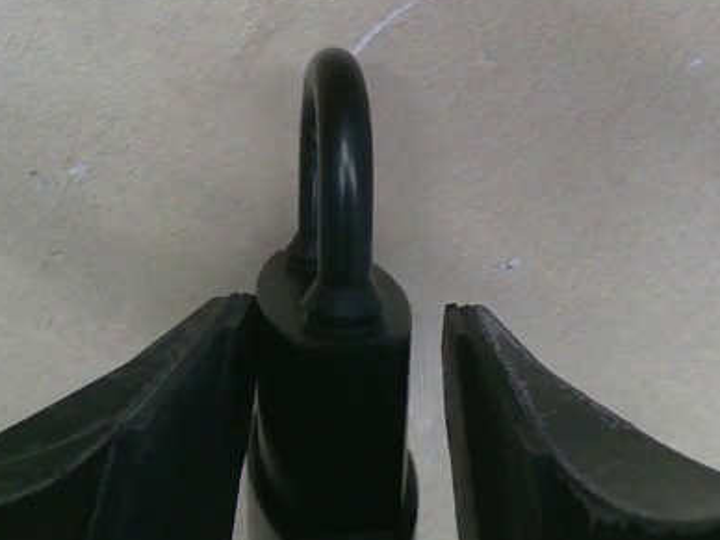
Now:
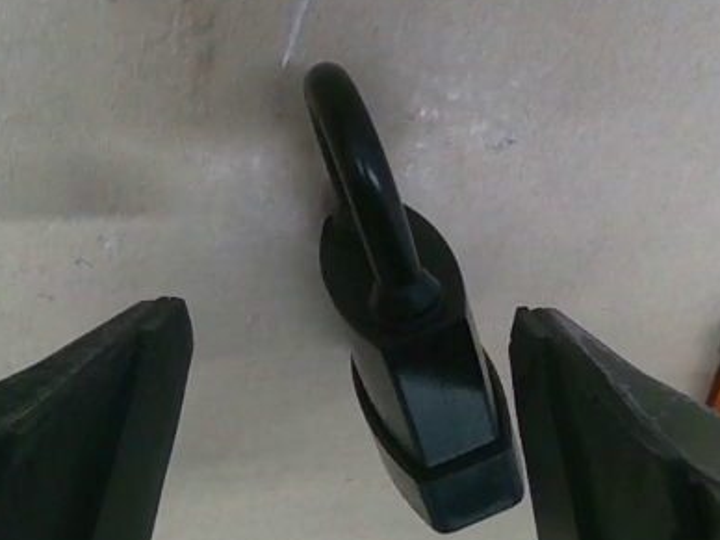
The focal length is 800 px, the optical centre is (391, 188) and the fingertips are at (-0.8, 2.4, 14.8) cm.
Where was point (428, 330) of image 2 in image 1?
[355, 343]
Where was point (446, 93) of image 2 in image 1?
[467, 183]
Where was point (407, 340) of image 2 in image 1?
[329, 344]
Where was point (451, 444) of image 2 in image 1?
[339, 497]
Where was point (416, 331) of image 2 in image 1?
[341, 338]
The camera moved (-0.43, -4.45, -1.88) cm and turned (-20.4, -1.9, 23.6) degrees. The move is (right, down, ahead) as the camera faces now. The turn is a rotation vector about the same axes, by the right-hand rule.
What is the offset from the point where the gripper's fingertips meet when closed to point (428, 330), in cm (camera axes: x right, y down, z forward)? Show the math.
Match in image 1: (355, 343)
Lens distortion: small
With the camera's turn undone = (355, 343) rotated by (20.4, 1.9, -23.6) degrees = (388, 59)
Parallax in y = 59 − 330 = -271 px
Pixels from centre = 59 − 188 = -129 px
Depth = (focal length × move down − pixels from centre × move ahead) ÷ parallax = (800 × (-4.45) − (-129) × (-1.88)) ÷ (-271) = (-3560 − 242.52) ÷ (-271) = -3802.52 ÷ (-271) = 14.0 cm
Right of the camera = (x − centre x) × depth ÷ focal length = (428 − 391) × 14.0 ÷ 800 = 0.6 cm
Down from the camera = (y − centre y) × depth ÷ focal length = (330 − 188) × 14.0 ÷ 800 = 2.5 cm
From the fingertips = (right, down, depth) − fingertips = (0.6, 2.5, 14.0) − (-0.8, 2.4, 14.8) = (1.4, 0.1, -0.8) cm
Between the fingers? yes
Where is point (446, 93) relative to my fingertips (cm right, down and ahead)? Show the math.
Match in image 1: (467, 183)
Lens distortion: small
With the camera's turn undone = (467, 183) rotated by (20.4, 1.9, -23.6) degrees = (430, -147)
Parallax in y = -147 − 93 = -240 px
Pixels from centre = -147 − 188 = -335 px
Depth = (focal length × move down − pixels from centre × move ahead) ÷ parallax = (800 × (-4.45) − (-335) × (-1.88)) ÷ (-240) = (-3560 − 629.8) ÷ (-240) = -4189.8 ÷ (-240) = 17.5 cm
Right of the camera = (x − centre x) × depth ÷ focal length = (446 − 391) × 17.5 ÷ 800 = 1.2 cm
Down from the camera = (y − centre y) × depth ÷ focal length = (93 − 188) × 17.5 ÷ 800 = -2.1 cm
From the fingertips = (right, down, depth) − fingertips = (1.2, -2.1, 17.5) − (-0.8, 2.4, 14.8) = (2.0, -4.5, 2.7) cm
Between the fingers? no
